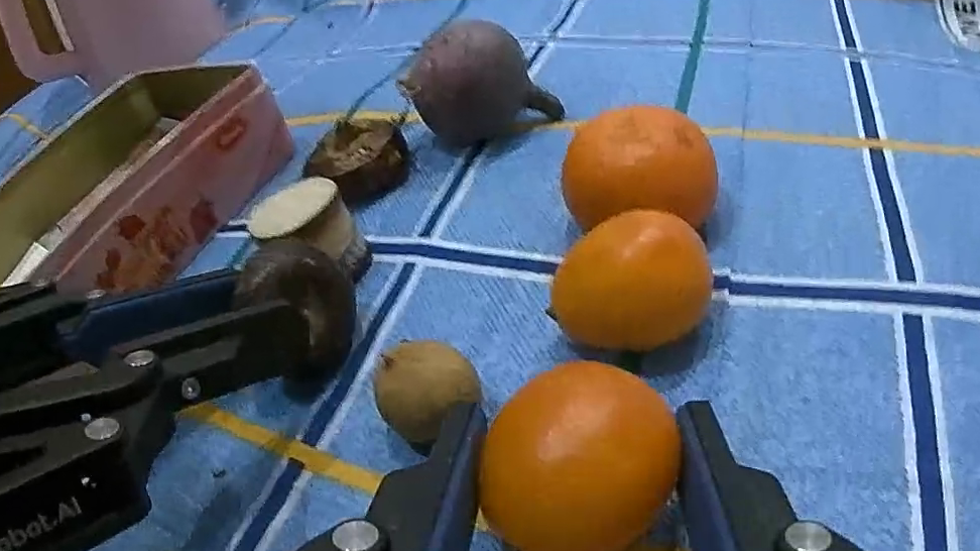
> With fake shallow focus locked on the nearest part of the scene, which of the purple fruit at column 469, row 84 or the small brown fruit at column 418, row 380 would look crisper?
The small brown fruit.
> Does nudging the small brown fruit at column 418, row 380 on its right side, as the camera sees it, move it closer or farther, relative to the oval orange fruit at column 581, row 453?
Farther.
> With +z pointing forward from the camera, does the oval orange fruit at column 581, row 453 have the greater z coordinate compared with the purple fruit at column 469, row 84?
No.
